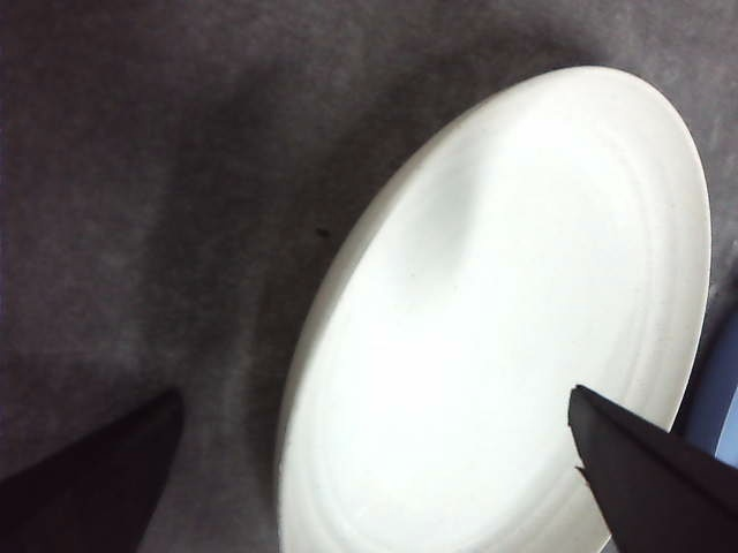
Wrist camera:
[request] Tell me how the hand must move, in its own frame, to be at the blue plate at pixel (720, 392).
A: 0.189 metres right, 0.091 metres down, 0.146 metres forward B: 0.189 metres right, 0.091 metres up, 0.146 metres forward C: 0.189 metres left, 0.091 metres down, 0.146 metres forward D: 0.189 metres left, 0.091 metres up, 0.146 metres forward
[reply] A
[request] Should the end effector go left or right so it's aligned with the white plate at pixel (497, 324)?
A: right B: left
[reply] A
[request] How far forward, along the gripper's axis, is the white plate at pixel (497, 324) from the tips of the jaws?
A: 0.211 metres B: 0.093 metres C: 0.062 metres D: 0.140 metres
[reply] C
